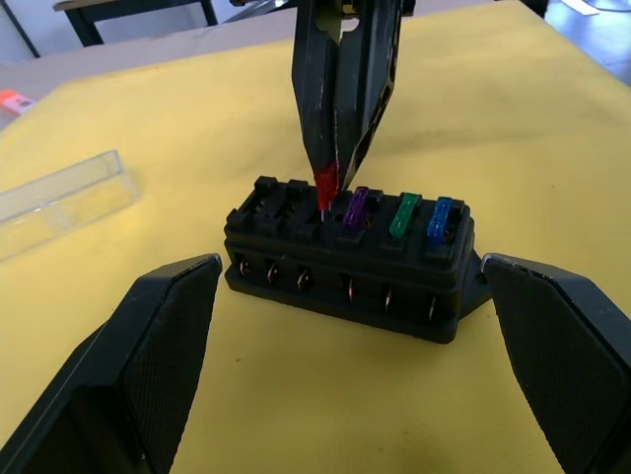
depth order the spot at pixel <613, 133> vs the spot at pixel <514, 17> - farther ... the spot at pixel <514, 17>
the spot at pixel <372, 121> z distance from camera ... 14 centimeters
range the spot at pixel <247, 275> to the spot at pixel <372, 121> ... 8 centimeters
